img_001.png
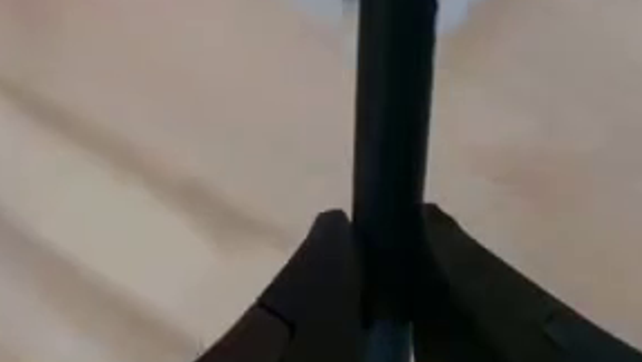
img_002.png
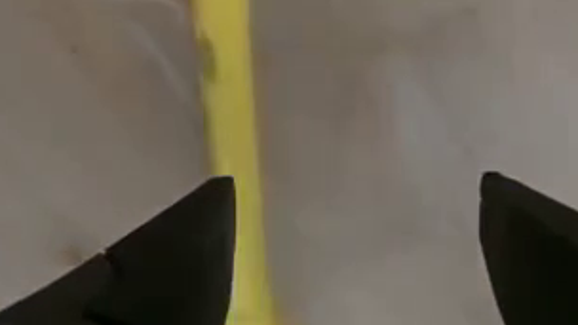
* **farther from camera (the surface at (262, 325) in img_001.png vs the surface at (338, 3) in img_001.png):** the surface at (338, 3) in img_001.png
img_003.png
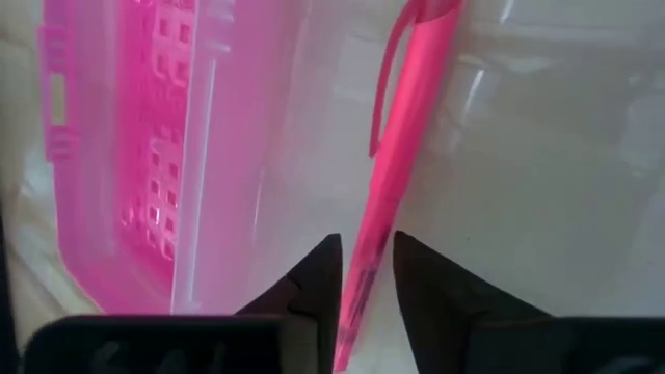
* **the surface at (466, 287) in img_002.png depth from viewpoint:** 15.7 centimetres
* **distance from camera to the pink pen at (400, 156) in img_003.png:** 10.3 centimetres
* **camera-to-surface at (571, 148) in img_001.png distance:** 21.0 centimetres
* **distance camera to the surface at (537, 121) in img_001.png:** 21.3 centimetres
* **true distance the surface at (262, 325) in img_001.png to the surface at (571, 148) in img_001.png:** 16.1 centimetres
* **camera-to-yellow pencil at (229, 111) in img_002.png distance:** 11.8 centimetres
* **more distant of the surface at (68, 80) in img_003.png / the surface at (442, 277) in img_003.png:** the surface at (68, 80) in img_003.png
